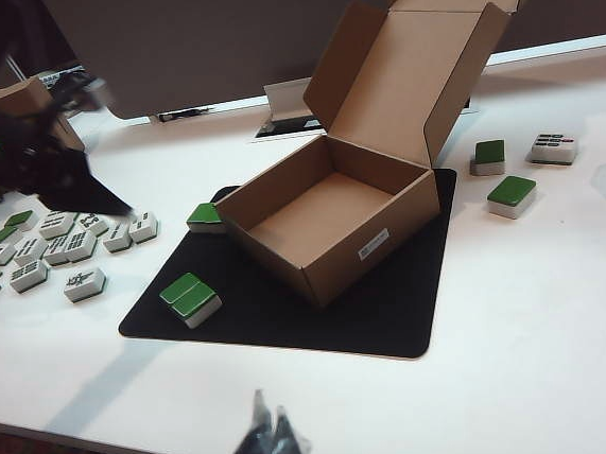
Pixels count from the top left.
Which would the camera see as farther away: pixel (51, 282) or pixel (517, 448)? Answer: Pixel (51, 282)
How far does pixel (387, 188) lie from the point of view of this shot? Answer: ~23.7 in
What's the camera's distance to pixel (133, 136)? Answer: ~43.0 in
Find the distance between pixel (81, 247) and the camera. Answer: ~28.3 in
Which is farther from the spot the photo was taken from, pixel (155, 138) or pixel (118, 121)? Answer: Pixel (118, 121)
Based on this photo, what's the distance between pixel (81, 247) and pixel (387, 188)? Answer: ~17.8 in
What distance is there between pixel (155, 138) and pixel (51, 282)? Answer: ~16.8 in
